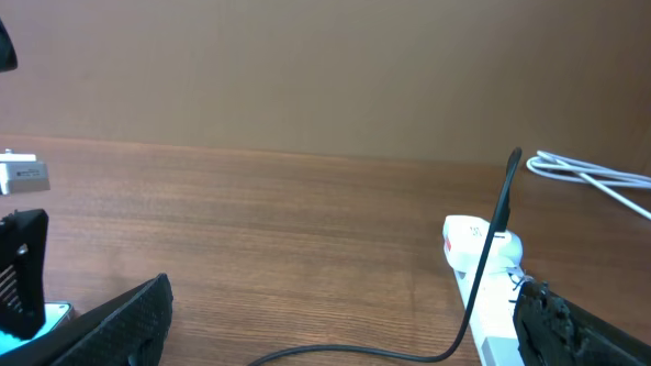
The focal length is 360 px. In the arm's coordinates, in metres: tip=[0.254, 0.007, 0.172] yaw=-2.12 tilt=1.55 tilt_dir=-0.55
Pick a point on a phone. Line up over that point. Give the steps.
Phone: pixel (58, 310)
Where the gripper would land: below the picture
Gap right in the picture ≈ -0.230 m
Gap up in the picture ≈ 0.143 m
Picture right, in the arm's axes = (cos(yaw), sin(yaw)) = (cos(-2.12), sin(-2.12)) = (-0.522, -0.853)
Picture up, in the arm's axes = (-sin(yaw), cos(yaw)) = (0.853, -0.522)
Move = gap right × picture right + gap up × picture up = -0.230 × (-0.522, -0.853) + 0.143 × (0.853, -0.522) = (0.242, 0.122) m
New position = tip + move = (0.254, 0.007) + (0.242, 0.122) = (0.496, 0.129) m
Length of the move = √(0.242² + 0.122²) = 0.271 m
Lined up before the move (within 0.02 m)? 0.271 ≥ 0.02, so no
